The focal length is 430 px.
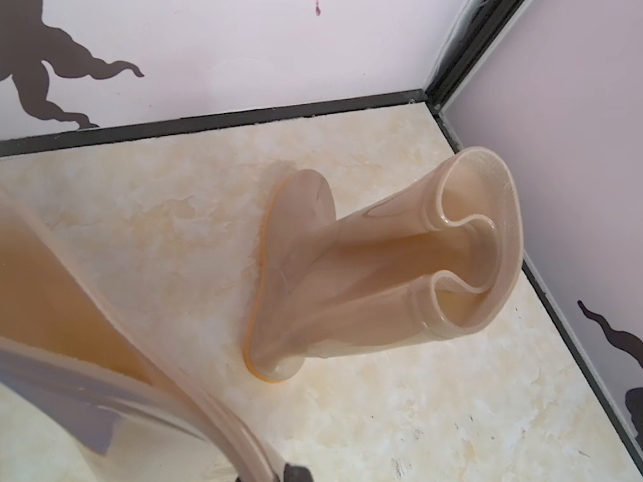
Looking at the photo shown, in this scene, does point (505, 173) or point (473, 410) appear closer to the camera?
point (505, 173)

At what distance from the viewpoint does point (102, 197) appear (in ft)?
1.50

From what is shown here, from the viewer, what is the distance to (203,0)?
468 mm

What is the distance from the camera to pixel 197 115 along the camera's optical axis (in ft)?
1.92

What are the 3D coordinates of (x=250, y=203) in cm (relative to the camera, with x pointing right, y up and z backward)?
(-9.0, 4.3, -52.3)

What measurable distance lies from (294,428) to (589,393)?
38.9 cm

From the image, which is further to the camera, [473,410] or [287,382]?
[473,410]

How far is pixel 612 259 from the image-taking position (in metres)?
0.62

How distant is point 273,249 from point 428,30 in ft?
1.37

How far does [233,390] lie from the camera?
0.42 metres

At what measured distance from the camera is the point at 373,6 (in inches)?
23.41

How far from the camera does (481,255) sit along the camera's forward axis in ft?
0.90

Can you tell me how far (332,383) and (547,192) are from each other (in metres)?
0.43

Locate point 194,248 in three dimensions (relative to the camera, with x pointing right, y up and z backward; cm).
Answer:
(-14.6, -0.9, -47.0)

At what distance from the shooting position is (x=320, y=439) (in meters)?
0.43

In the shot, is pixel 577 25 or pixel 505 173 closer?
pixel 505 173

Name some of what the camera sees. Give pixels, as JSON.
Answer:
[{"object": "tan boot", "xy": [18, 302]}]

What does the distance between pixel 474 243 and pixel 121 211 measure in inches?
14.42
